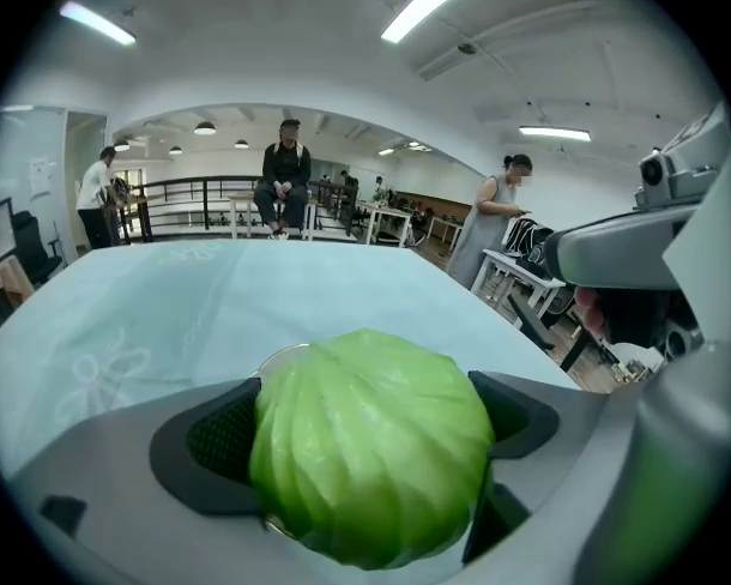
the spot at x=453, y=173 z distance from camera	4.41 meters
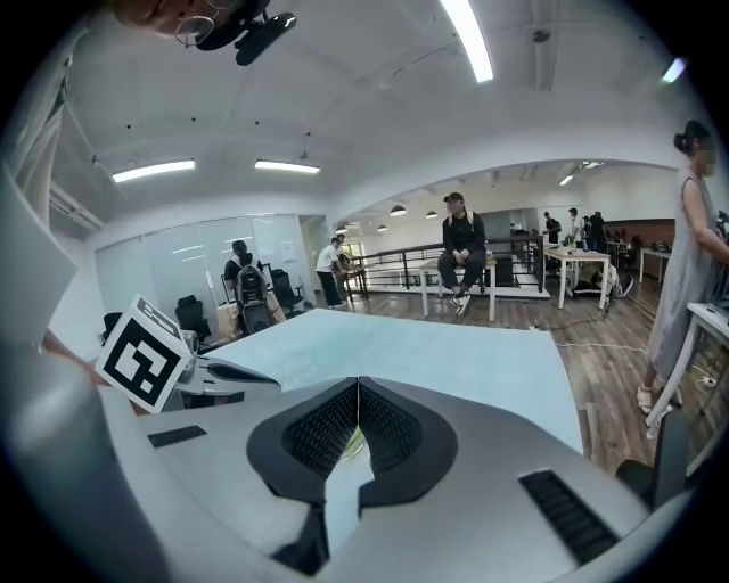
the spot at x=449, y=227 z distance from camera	1.92 meters
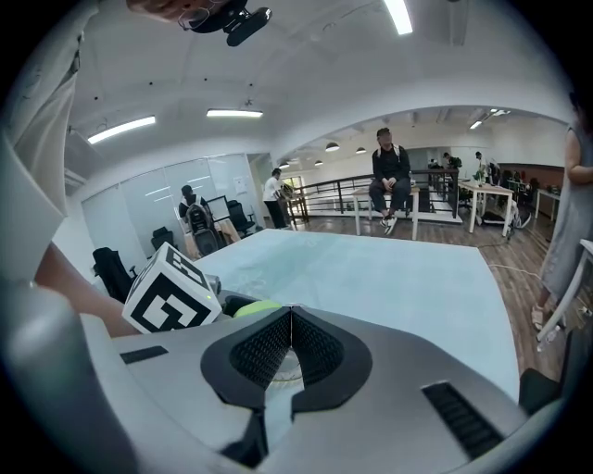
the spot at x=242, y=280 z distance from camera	0.47 meters
